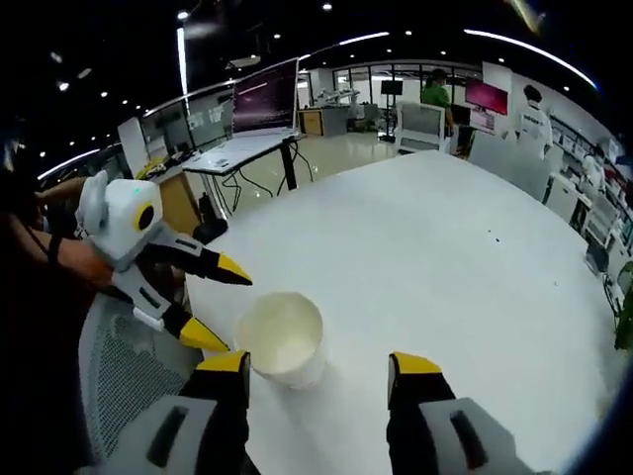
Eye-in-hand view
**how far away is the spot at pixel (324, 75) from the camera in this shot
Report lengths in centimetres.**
Approximately 405.2 centimetres

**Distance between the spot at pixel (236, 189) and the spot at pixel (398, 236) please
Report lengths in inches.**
Approximately 94.9 inches

